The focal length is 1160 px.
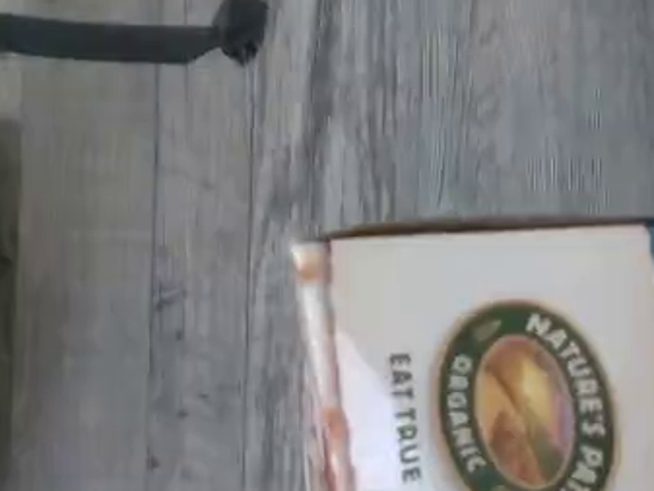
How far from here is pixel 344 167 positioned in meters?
0.576

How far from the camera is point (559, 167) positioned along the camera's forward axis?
0.574 meters

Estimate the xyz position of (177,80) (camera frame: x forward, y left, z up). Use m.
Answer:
(0.582, 0.074, 0.082)

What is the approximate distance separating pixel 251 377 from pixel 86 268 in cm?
9.7

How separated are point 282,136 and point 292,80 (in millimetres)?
28

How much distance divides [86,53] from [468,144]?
19.5cm

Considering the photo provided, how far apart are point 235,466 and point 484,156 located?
0.194 metres

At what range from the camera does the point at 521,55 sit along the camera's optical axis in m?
0.579

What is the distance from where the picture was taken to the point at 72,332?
57.2 cm

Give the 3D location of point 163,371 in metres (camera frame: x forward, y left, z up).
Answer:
(0.569, 0.080, -0.062)

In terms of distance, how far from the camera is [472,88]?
0.578 m

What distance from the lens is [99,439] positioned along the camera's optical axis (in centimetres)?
56.7

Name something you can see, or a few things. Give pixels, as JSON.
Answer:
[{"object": "black cable", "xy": [12, 32]}]

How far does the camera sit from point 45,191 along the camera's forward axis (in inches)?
22.77

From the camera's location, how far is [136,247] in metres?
0.575
